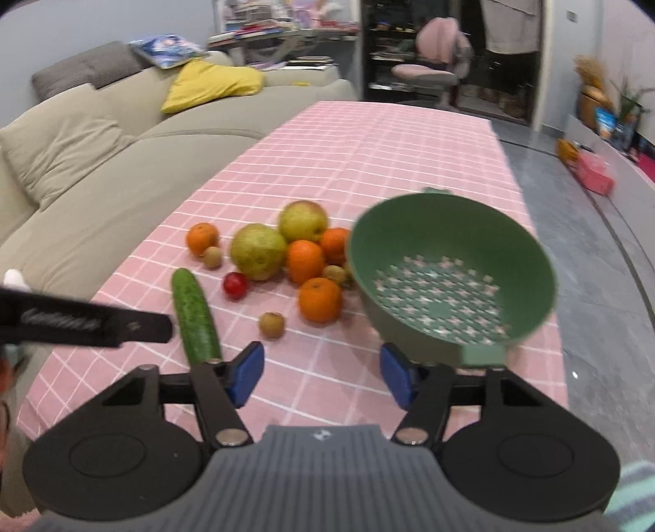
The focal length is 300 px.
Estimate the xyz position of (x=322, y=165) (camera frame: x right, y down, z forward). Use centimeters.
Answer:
(-0.3, -20.8, 55.7)

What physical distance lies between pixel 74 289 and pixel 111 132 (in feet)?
2.350

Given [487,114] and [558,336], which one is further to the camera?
[487,114]

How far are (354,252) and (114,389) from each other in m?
0.224

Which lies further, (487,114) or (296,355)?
(487,114)

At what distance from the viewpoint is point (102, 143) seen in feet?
2.398

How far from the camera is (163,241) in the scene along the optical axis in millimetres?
421

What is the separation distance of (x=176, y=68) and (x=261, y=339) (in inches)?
59.21

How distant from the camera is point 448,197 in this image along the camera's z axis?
1.030ft

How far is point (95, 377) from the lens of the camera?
0.835ft

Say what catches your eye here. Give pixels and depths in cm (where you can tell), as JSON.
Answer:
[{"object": "grey floor", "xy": [594, 266]}, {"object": "yellow cushion", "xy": [213, 84], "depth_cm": 109.7}, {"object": "potted plant", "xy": [626, 107]}, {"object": "pink box", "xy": [596, 172]}, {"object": "grey cushion", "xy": [94, 66]}, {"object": "pink desk chair", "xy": [430, 61], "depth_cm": 186.9}]

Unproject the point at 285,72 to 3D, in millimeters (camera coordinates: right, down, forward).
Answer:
(-204, -1070, 1356)

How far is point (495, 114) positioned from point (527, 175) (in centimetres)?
152.2

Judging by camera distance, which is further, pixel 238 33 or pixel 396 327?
pixel 238 33

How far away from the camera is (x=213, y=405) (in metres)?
0.068

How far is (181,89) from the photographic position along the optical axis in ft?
3.531

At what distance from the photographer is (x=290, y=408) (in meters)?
0.239

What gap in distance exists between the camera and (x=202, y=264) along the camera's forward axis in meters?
0.375
